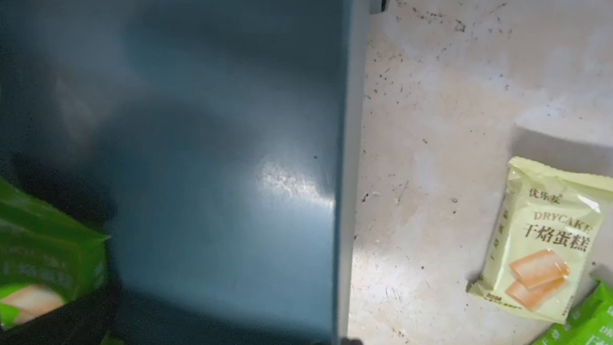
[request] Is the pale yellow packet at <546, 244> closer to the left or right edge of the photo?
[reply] right
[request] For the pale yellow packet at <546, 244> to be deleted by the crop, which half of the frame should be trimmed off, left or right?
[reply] right
